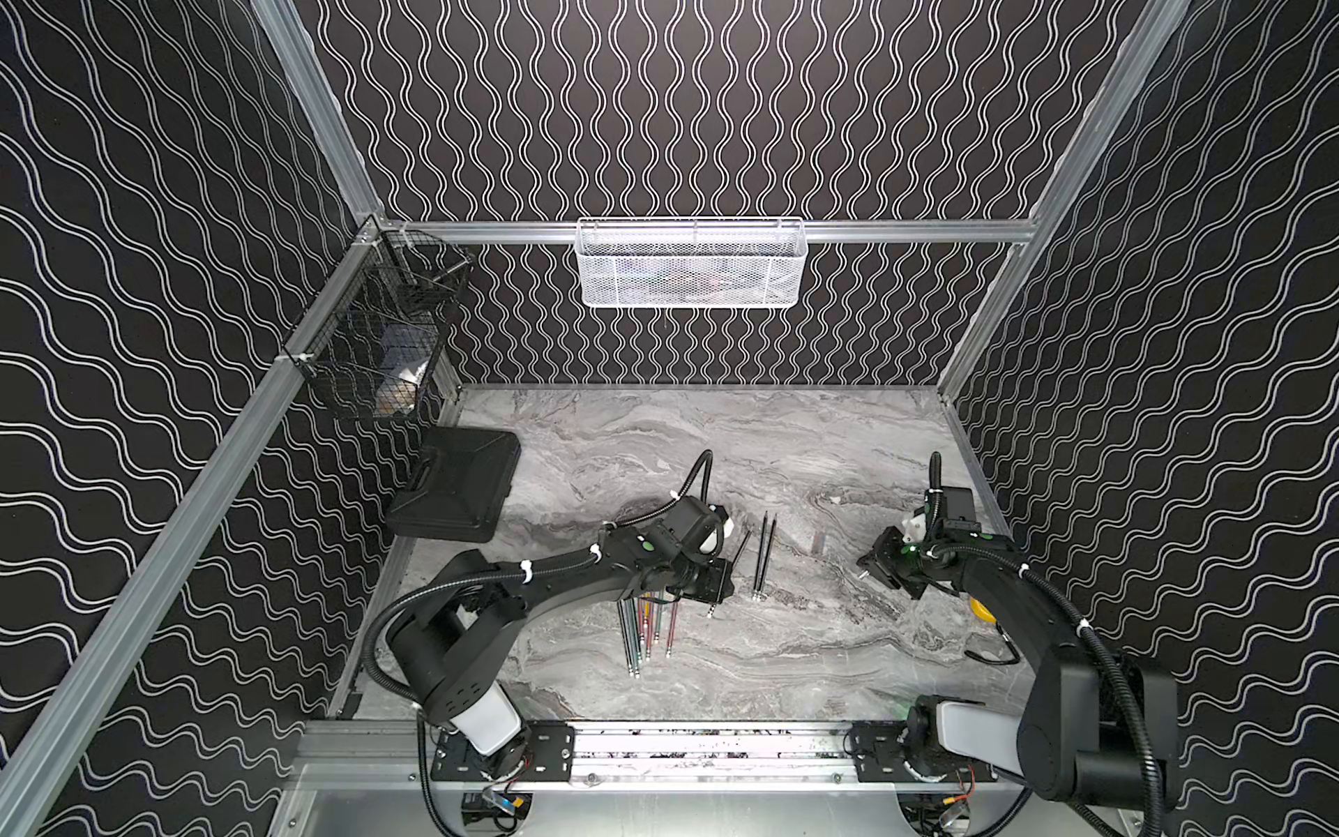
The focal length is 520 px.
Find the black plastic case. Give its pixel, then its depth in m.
(464, 474), 1.005 m
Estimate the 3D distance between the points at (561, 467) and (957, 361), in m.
0.920
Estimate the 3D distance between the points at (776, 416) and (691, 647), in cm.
55.3
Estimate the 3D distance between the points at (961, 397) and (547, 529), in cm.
99.3
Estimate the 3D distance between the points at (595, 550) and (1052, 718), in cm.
43.9
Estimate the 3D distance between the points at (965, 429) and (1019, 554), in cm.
68.0
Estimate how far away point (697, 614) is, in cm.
89.3
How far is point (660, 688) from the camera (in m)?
0.820
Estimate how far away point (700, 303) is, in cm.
93.1
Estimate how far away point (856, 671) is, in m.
0.837
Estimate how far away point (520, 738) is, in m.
0.657
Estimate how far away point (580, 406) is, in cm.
120.4
